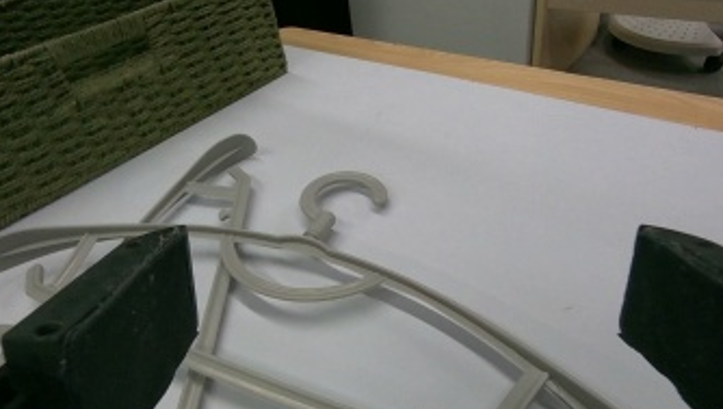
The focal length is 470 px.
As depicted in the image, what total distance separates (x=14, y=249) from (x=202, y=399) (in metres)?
0.200

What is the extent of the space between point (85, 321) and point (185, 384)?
21.5cm

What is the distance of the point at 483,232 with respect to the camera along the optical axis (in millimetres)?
313

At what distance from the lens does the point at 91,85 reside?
0.416 meters

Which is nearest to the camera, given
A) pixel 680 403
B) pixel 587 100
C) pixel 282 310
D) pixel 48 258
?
pixel 680 403

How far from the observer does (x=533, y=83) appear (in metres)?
0.497

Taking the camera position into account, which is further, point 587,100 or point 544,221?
point 587,100

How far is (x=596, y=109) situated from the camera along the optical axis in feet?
1.339

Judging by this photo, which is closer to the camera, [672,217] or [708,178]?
[672,217]

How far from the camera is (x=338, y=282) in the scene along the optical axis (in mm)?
298

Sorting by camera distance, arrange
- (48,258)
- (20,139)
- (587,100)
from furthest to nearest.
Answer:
(587,100) → (20,139) → (48,258)

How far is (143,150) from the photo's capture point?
46.8 cm

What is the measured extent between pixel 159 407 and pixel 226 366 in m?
0.039

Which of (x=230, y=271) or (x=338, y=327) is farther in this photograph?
(x=230, y=271)

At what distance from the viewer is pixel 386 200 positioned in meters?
0.345

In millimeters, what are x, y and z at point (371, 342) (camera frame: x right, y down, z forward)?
(5, 77, 260)

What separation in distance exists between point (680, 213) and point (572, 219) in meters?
0.067

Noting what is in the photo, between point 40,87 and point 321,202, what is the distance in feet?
0.827

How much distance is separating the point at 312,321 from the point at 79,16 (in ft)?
1.857

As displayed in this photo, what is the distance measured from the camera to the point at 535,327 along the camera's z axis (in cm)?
25.1

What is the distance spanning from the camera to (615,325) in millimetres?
245

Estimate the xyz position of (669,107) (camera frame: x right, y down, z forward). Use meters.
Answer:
(0.282, -0.089, 0.427)

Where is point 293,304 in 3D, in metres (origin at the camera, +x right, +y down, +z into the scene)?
(-0.042, 0.062, 0.290)
